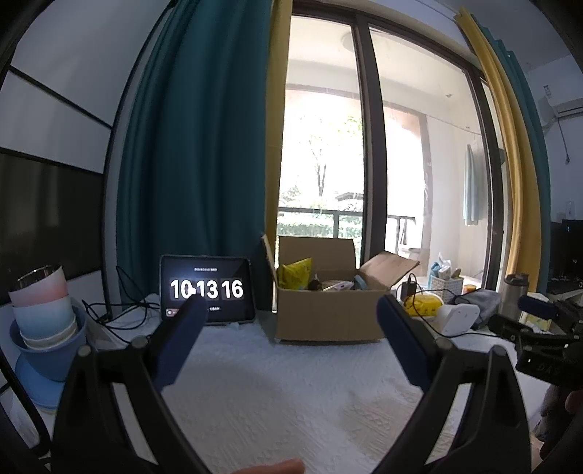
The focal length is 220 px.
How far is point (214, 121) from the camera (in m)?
0.543
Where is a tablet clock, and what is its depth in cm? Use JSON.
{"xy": [207, 289], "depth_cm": 53.6}
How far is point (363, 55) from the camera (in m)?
0.697
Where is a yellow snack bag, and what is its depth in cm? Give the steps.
Location: (295, 274)
Endpoints: (276, 275), (311, 273)
Apparent size = sqrt((311 - 276)^2 + (275 - 273)^2) = 35 px
Physical size ≈ 10.4 cm
Depth = focal length * physical size / apparent size = 220 * 10.4 / 35 = 65.4 cm
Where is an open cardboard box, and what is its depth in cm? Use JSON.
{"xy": [328, 313], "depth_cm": 46.1}
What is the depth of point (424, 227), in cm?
216.4
